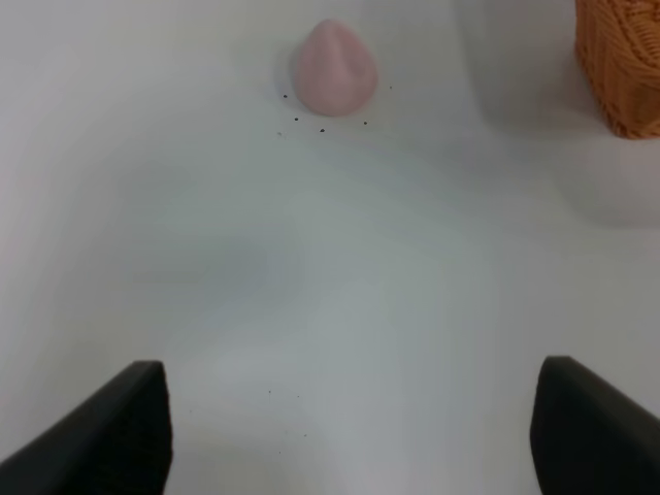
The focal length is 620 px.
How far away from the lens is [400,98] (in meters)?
0.487

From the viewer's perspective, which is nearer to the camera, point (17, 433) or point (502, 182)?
point (17, 433)

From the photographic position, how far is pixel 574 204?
44.0 cm

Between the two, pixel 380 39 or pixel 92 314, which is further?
pixel 380 39

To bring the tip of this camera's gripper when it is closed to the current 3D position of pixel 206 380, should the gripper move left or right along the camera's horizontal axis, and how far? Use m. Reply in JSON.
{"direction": "left", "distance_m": 0.079}

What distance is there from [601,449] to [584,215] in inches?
14.54

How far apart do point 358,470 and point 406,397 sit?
0.165 ft

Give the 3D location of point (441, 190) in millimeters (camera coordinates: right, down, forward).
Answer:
(75, -44, 443)

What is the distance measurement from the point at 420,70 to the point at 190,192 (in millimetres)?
210

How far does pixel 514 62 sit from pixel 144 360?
1.196 feet

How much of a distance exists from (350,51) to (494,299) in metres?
0.215

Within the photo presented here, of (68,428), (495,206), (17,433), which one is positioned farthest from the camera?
(495,206)

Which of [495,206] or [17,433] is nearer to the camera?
[17,433]

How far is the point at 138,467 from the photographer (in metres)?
0.104

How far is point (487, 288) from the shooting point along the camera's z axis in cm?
40.4

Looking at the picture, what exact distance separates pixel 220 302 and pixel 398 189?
14.8 centimetres

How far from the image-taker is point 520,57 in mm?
514

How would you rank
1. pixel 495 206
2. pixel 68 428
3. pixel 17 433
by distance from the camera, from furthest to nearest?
pixel 495 206, pixel 17 433, pixel 68 428

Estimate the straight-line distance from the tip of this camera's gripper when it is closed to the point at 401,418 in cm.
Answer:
24.5

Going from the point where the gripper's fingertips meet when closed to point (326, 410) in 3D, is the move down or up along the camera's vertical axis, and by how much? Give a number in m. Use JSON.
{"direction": "down", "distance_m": 0.061}

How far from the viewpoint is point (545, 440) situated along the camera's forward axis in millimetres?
98

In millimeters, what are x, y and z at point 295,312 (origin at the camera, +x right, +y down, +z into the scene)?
(-25, 38, 391)

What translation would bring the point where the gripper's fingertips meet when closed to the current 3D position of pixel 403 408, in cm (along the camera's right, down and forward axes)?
(3.6, 6.0, 23.7)

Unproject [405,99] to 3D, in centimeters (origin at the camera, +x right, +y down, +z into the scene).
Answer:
(5.4, -11.8, 48.7)

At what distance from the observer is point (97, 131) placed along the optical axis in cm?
46.1

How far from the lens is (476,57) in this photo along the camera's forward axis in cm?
51.3

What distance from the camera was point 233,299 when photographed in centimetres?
39.4
